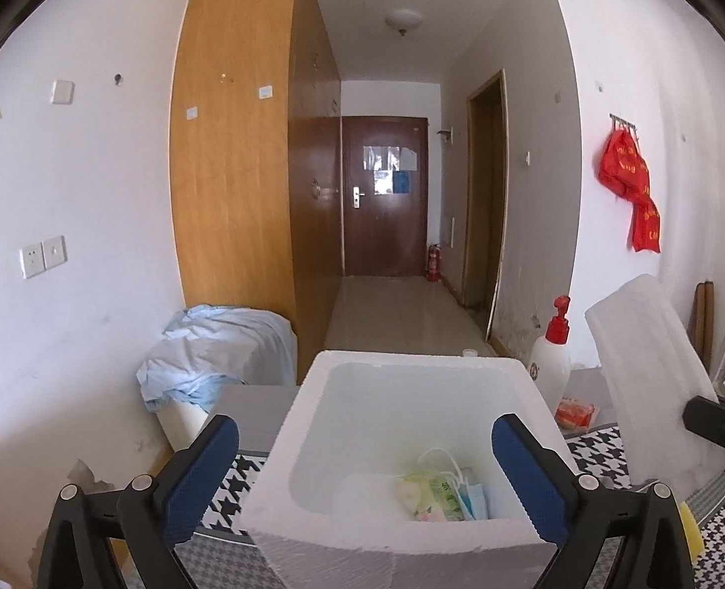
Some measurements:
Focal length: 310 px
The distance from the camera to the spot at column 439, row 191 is 3.6 m.
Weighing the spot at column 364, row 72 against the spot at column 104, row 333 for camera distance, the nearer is the spot at column 104, row 333.
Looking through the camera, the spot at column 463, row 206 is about 2.7 m away.
